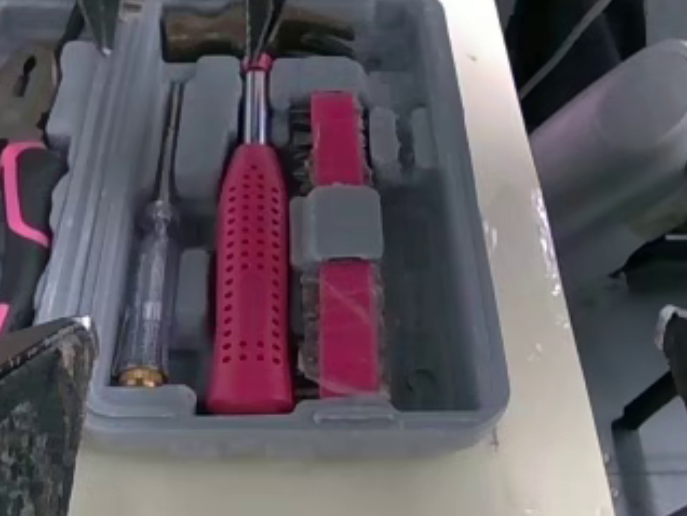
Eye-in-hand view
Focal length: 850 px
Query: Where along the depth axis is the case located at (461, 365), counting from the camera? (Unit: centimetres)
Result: 23.6
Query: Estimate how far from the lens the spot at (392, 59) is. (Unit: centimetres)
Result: 32.7
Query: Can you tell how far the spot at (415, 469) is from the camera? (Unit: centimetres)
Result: 23.2
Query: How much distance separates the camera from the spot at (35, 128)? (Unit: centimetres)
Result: 28.0
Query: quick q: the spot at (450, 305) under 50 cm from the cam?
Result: yes
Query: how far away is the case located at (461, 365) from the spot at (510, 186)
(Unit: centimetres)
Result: 8.5
